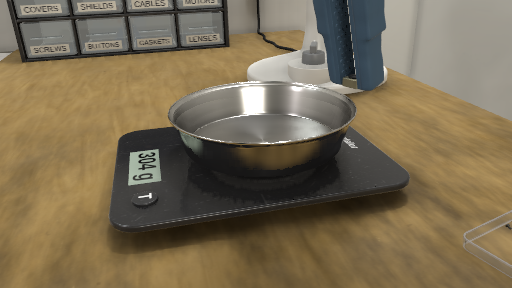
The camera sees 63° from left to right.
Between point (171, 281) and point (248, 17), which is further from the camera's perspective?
point (248, 17)

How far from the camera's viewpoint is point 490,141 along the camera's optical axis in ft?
1.345

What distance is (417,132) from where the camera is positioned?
1.429 ft

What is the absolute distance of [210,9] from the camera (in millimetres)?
844

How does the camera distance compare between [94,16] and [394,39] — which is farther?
[394,39]

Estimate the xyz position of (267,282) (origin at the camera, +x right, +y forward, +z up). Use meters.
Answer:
(0.007, 0.241, -0.079)

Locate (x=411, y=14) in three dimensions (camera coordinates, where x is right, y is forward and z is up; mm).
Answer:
(420, 1139, 350)

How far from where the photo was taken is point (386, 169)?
324mm

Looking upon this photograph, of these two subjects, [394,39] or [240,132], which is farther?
[394,39]

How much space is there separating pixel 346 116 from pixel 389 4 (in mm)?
887

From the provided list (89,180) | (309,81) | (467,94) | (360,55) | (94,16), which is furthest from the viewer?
(467,94)

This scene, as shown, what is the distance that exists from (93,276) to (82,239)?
0.137 ft

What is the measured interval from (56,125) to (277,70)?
29.5 cm

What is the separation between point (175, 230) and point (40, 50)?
66.1cm

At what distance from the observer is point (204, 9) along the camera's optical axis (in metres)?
0.842

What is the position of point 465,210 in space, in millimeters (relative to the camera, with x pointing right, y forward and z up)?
(150, 302, -48)

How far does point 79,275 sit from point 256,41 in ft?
2.482

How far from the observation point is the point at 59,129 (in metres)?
0.472

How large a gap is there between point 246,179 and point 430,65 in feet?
3.134

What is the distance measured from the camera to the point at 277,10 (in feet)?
3.435

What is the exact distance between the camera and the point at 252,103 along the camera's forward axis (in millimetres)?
409

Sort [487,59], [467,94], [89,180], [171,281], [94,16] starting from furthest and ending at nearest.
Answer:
[467,94], [487,59], [94,16], [89,180], [171,281]

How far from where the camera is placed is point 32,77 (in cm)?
69.3
